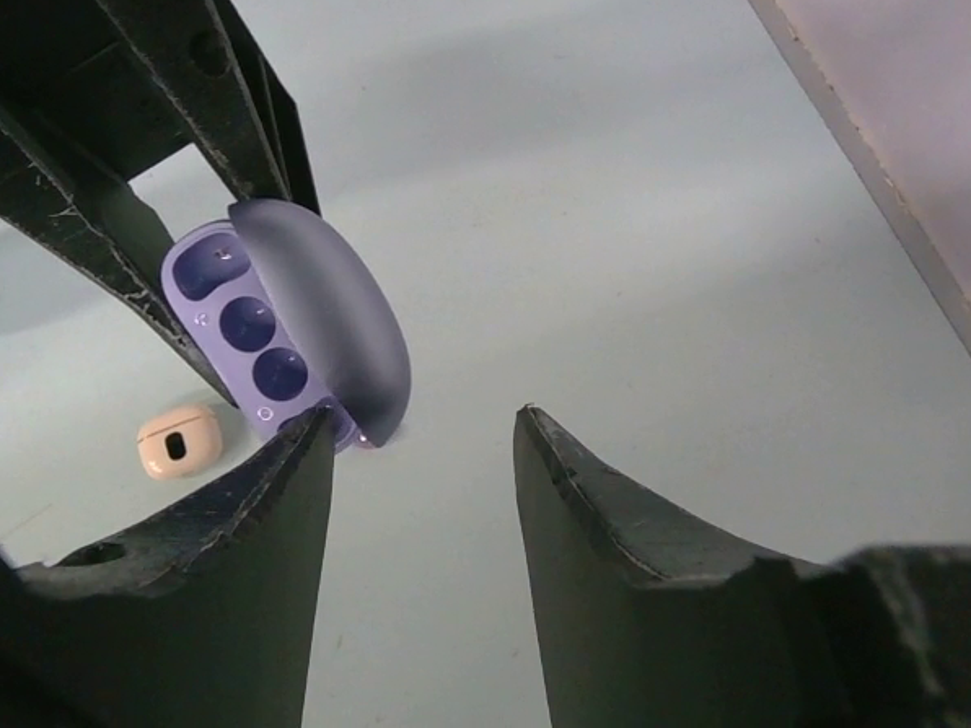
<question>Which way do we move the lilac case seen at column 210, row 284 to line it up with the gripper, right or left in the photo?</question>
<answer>Right.</answer>
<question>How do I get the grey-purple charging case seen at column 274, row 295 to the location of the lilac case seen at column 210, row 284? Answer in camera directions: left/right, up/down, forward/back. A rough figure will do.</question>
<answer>2 cm to the left, then 0 cm up, then 2 cm forward.</answer>
